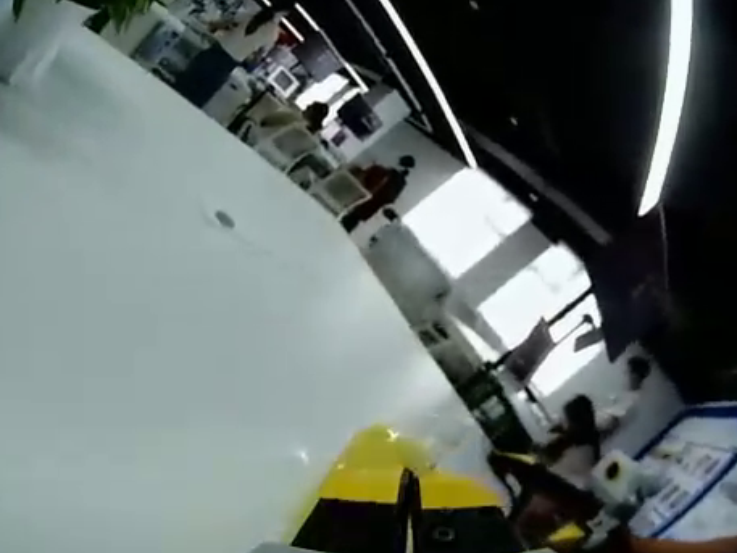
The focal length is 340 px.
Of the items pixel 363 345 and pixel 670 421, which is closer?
pixel 363 345

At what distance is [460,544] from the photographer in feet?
0.18

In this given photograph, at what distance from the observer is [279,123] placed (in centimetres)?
253.0

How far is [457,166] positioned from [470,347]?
448.5cm

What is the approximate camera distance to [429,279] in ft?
5.73

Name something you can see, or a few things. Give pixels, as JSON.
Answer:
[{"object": "yellow silicone block", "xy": [384, 450]}]

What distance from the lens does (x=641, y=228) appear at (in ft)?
2.45

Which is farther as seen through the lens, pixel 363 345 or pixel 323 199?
pixel 323 199

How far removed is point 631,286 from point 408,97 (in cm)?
585.1

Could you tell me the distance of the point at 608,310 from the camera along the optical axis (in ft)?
2.97

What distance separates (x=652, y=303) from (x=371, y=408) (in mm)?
1153

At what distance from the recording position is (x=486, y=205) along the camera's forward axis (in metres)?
5.38

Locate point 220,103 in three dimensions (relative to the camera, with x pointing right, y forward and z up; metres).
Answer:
(-1.331, 2.517, 1.518)

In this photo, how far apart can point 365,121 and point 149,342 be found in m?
3.78

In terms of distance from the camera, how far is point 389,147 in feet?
21.45

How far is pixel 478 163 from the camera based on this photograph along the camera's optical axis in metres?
5.59

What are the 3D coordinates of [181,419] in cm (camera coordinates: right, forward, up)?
(-14.0, 20.6, -9.9)

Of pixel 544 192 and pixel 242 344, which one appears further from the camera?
pixel 544 192
